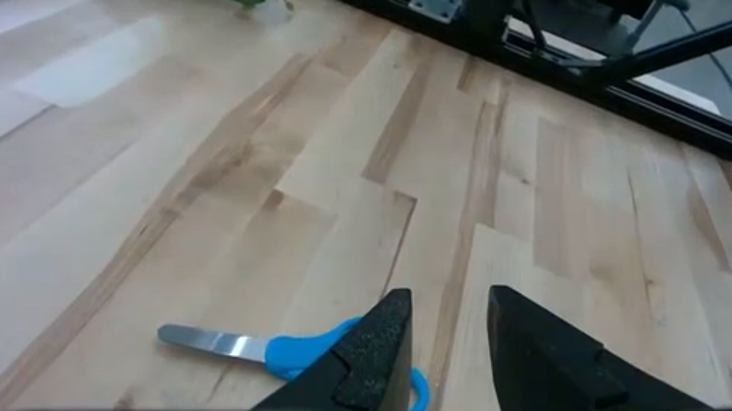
Should the gripper go down or up in the frame to widen its gap from the scissors?
Options: down | up
up
Seen in this image, does the scissors lie left or right of the gripper?
Options: right | left
left
Assess: does a 5.4cm forward motion of the gripper take the fingertips past the blade?
Options: Yes | No
No
From the camera's perspective, does the blade sit right or left of the hand?
Options: right | left
left
